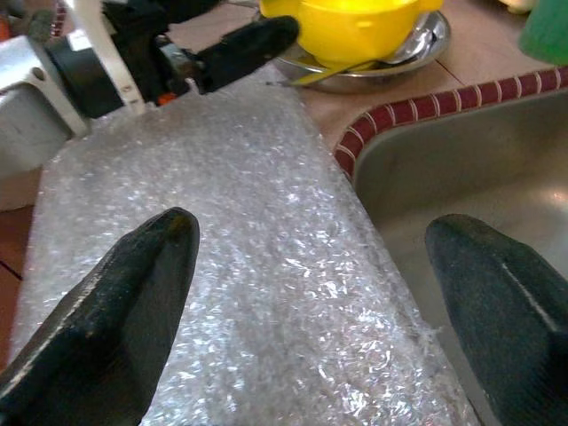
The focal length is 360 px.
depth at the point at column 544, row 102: 30.4 centimeters
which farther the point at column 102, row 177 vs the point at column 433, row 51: The point at column 433, row 51
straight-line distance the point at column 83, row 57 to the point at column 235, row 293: 15.3 centimeters
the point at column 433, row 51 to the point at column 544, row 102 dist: 11.5 centimeters
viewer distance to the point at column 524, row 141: 33.4 centimeters
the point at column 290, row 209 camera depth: 19.1 centimeters
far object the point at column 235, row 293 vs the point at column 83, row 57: The point at column 83, row 57
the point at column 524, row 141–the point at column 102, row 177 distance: 36.0 centimeters
